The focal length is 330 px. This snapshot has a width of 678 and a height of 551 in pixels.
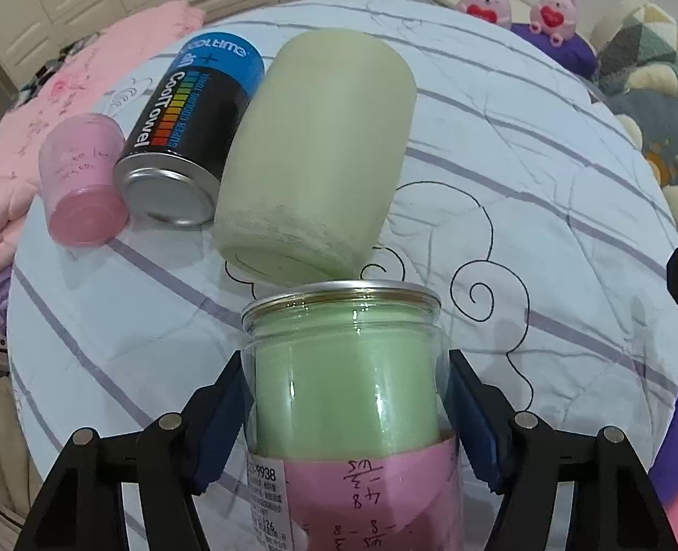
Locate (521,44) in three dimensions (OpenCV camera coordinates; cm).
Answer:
(18.1, -23.0, 22.6)

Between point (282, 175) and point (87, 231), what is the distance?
0.474ft

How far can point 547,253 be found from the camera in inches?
5.71

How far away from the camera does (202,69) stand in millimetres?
137

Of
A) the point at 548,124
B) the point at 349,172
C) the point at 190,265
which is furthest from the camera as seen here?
the point at 548,124

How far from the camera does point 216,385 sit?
0.090 m

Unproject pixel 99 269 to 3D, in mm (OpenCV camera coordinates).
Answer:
(-148, -3, 162)

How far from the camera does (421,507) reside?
0.068m

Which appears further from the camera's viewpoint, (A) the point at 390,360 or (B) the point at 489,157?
(B) the point at 489,157

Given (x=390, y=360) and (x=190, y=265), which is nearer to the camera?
(x=390, y=360)

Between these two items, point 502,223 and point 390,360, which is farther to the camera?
point 502,223

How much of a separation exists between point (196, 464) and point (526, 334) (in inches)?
5.49

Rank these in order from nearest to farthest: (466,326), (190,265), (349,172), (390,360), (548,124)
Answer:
(390,360), (349,172), (466,326), (190,265), (548,124)

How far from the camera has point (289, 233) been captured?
0.330 ft

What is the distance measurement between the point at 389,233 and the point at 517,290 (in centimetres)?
6.9

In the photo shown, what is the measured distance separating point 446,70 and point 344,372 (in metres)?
0.237

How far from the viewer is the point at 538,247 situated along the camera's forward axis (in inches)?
5.77

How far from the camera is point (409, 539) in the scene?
6.4 cm

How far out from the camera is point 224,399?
0.279ft

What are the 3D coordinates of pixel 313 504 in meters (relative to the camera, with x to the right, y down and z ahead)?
(-0.007, 0.058, 0.068)

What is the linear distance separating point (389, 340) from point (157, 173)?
120mm

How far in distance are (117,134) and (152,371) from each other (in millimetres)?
151

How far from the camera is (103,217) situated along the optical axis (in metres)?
0.155
